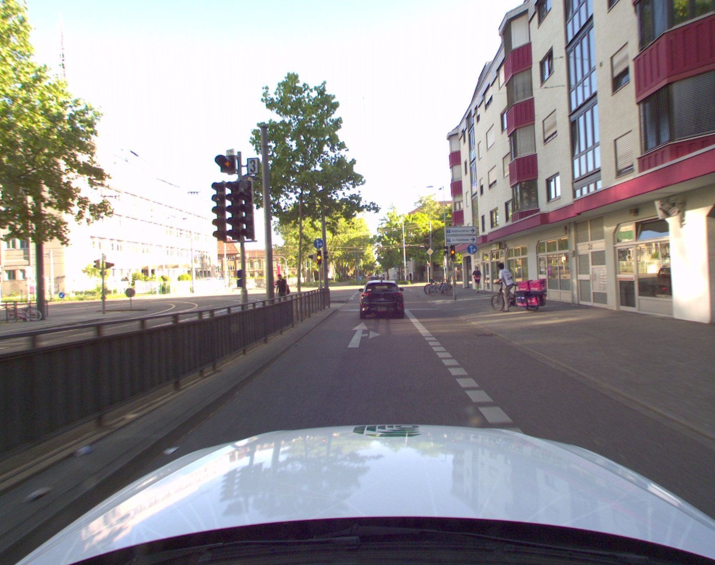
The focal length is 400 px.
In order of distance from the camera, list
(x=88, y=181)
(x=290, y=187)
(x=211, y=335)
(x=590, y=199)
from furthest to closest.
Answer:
1. (x=88, y=181)
2. (x=290, y=187)
3. (x=590, y=199)
4. (x=211, y=335)

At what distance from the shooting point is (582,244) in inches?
608

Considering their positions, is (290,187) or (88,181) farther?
(88,181)

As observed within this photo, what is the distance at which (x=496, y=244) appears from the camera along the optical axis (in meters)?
26.2

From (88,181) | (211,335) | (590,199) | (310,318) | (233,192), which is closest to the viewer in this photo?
(211,335)

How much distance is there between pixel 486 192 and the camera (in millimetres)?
28536

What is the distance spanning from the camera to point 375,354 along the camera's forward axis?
8.13 meters

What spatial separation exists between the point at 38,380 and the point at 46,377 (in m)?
0.08

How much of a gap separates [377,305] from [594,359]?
841 cm

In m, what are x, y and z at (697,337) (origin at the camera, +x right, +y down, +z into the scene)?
(6.88, 1.10, 7.74)

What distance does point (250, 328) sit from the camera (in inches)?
326

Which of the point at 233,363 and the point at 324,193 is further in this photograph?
the point at 324,193

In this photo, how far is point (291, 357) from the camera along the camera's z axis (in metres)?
8.04

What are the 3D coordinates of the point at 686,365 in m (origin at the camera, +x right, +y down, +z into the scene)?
(5.00, 1.24, 5.85)

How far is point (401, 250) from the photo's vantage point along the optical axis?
67.7m

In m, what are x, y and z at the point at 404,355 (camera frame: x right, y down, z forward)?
(0.95, 1.41, 7.95)

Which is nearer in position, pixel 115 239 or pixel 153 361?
pixel 153 361

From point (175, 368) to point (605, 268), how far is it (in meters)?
14.3

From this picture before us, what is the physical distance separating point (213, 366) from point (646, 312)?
40.9ft

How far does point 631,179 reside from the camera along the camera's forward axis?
404 inches

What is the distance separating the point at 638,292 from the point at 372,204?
34.2 feet

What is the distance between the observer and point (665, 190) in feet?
32.2

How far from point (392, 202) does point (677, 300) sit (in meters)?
59.2
